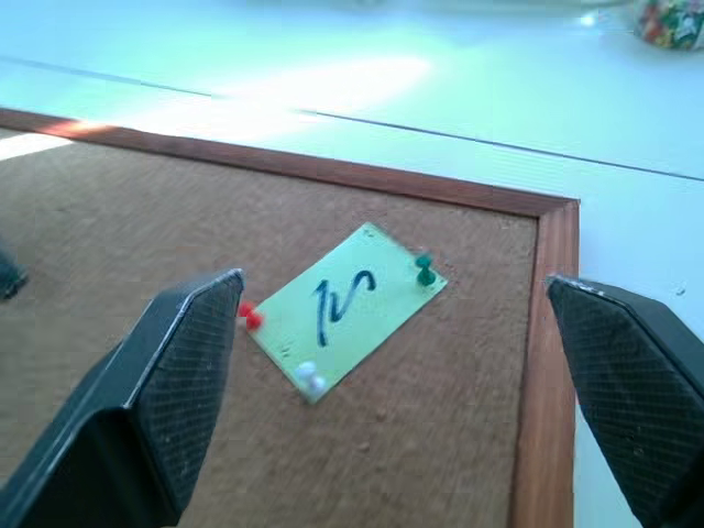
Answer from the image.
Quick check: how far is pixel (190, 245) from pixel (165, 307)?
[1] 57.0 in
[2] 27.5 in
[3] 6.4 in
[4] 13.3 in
3
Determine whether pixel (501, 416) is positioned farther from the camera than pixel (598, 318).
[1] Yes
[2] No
1
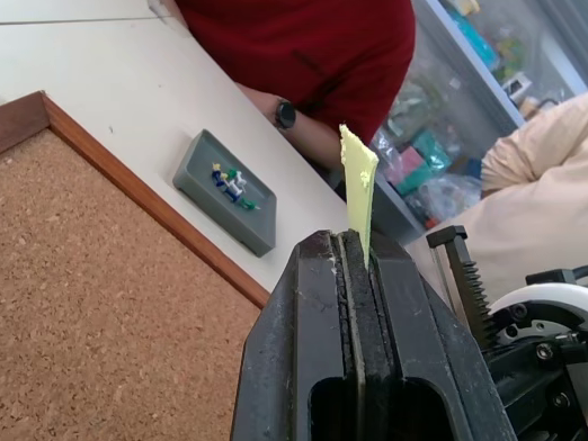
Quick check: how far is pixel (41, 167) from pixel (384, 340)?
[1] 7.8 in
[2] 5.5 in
1
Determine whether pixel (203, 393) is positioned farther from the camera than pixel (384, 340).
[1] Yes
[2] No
1
